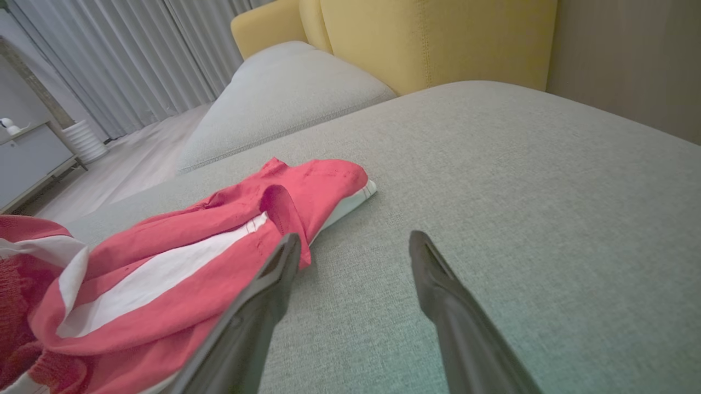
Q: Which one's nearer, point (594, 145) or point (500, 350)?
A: For point (594, 145) versus point (500, 350), closer to the camera is point (500, 350).
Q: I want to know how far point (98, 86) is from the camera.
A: The distance from the camera to point (98, 86) is 292.6 cm.
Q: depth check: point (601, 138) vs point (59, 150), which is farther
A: Of point (601, 138) and point (59, 150), the one farther from the camera is point (59, 150).
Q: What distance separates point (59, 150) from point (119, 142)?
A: The distance from point (59, 150) to point (119, 142) is 83.9 cm.
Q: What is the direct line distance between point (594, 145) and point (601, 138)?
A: The actual distance between point (594, 145) and point (601, 138) is close to 1.5 cm.
